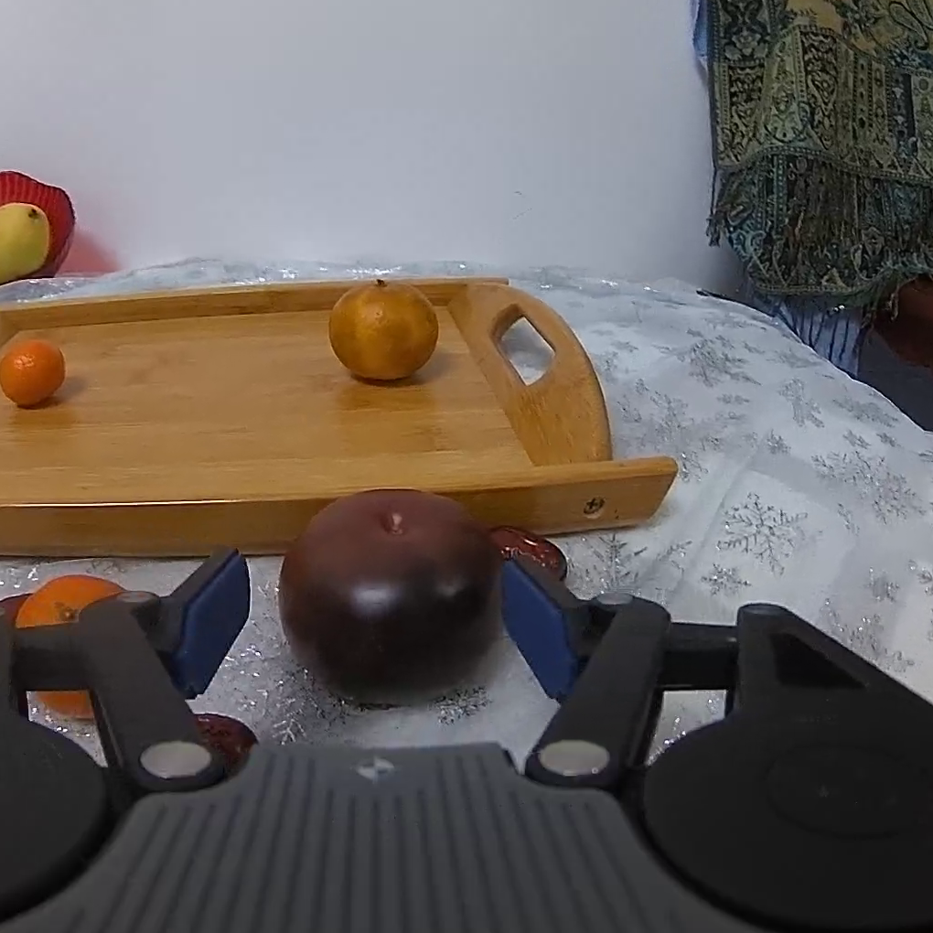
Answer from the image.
Laying a cloth over one half of the frame, left or right, which half leaves the part of the patterned cloth at pixel (x=881, y=20) covered?

right

Should a centred tool travel away from or towards the right side of the frame to grab the wooden tray at pixel (x=205, y=421)?

away from

